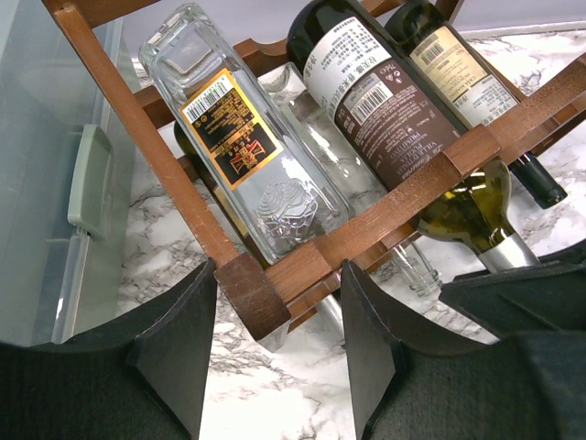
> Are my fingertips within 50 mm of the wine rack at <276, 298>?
Yes.
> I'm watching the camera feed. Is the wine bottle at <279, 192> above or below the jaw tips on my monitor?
Above.
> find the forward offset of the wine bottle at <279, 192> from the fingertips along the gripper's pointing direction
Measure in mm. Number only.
81
